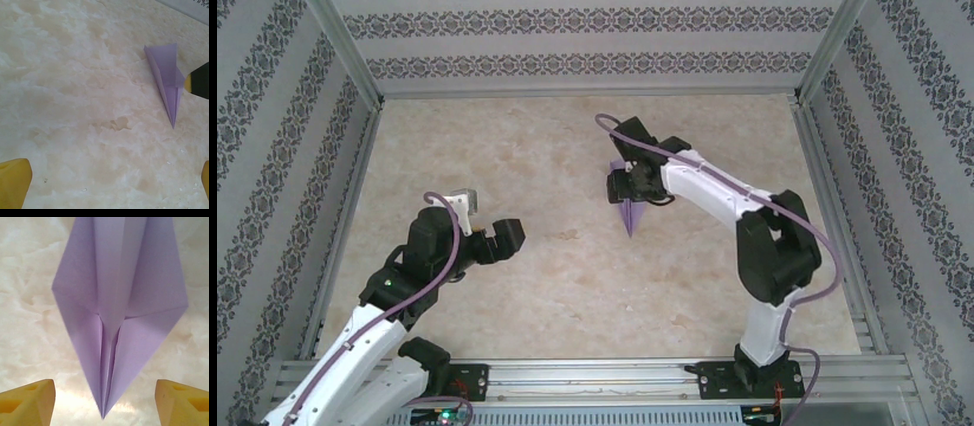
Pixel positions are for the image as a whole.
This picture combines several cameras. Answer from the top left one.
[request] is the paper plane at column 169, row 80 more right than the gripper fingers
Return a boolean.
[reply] true
